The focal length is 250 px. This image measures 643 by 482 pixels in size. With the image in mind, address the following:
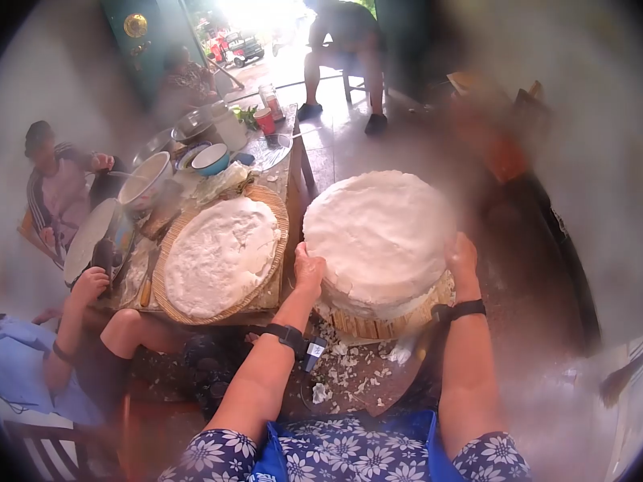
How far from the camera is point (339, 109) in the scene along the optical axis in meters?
1.794

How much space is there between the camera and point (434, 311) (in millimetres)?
416

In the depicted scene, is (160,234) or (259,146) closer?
(160,234)

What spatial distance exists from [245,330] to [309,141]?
1421 mm

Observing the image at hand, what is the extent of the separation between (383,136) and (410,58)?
1094 mm

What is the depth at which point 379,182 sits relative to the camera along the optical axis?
2.033ft

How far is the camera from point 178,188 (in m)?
0.785

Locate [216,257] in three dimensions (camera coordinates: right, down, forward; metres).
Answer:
(-0.252, 0.040, 0.556)

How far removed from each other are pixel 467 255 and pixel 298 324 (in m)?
0.339

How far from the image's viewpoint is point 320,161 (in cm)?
143.6

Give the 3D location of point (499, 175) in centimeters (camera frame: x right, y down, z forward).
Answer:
(78.0, -28.8, 84.7)

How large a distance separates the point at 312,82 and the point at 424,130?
926 millimetres

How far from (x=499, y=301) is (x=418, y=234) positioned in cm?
61.9

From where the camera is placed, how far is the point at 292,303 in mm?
425

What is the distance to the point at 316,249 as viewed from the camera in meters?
0.568

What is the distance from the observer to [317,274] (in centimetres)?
47.1

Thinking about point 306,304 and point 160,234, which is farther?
point 160,234

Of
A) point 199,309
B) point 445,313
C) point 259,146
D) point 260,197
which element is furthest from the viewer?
point 259,146

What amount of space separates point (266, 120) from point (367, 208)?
53.7 centimetres

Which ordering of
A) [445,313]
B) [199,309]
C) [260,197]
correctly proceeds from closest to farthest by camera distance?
[445,313], [199,309], [260,197]

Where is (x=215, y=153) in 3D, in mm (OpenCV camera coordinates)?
(-350, -289, 724)

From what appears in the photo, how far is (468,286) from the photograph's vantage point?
1.215 feet

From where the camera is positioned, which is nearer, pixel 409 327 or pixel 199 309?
pixel 199 309
